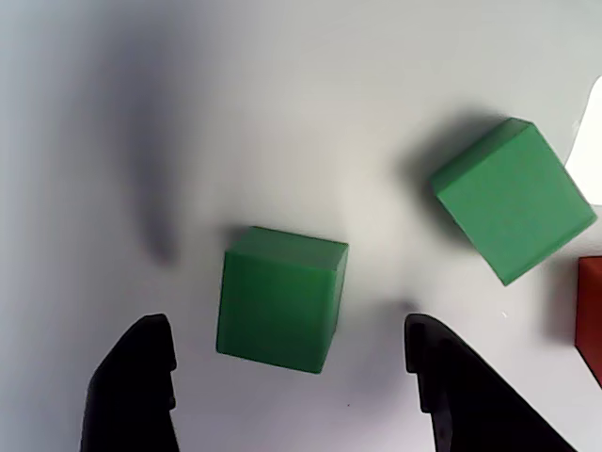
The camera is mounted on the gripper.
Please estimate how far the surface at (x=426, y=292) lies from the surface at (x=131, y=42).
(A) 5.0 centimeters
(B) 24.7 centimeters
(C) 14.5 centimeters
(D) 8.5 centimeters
(D)
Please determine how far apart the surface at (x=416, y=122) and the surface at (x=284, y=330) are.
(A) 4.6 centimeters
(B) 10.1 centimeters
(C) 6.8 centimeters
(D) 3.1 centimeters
(A)
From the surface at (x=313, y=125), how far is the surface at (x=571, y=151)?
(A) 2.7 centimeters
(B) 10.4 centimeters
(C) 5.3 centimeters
(C)
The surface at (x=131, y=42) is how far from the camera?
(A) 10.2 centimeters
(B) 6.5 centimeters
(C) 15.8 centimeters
(A)
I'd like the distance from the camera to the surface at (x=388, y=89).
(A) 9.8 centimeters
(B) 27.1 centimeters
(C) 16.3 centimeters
(A)
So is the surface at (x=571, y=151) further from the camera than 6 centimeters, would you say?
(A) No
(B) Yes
(B)
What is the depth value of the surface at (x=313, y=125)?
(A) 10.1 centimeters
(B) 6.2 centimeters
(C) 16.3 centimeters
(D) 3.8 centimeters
(A)
